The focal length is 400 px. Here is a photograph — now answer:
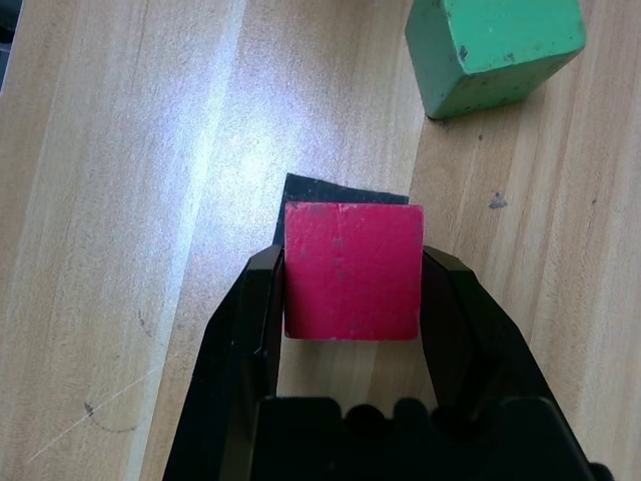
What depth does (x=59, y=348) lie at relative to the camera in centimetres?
15.3

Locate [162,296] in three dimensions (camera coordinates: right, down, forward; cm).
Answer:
(-5.9, 2.2, 15.4)

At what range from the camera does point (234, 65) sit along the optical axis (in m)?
0.162

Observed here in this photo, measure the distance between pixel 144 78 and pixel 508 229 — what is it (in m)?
0.158

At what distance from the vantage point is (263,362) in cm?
8.2

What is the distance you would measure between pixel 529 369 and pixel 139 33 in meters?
0.182

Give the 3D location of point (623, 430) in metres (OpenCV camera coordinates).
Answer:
(0.113, 0.070, 0.144)

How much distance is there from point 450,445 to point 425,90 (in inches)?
5.13

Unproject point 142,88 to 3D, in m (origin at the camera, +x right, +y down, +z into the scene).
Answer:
(-0.071, -0.062, 0.162)

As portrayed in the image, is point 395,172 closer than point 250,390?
No

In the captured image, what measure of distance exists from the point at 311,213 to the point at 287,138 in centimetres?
5.3

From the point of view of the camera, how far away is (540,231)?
15.1 centimetres

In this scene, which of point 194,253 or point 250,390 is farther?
point 194,253

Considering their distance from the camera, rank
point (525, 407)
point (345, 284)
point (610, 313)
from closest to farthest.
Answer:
point (525, 407), point (345, 284), point (610, 313)

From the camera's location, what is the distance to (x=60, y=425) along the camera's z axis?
0.493ft

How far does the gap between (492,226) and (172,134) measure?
0.431 feet

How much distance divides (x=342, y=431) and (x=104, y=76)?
16.8 cm

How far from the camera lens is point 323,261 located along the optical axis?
11.8 centimetres

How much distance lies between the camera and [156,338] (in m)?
0.152

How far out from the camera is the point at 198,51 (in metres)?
0.162

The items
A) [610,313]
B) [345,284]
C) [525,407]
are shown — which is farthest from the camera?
[610,313]

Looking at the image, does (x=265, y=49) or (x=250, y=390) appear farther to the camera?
(x=265, y=49)

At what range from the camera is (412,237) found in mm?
118
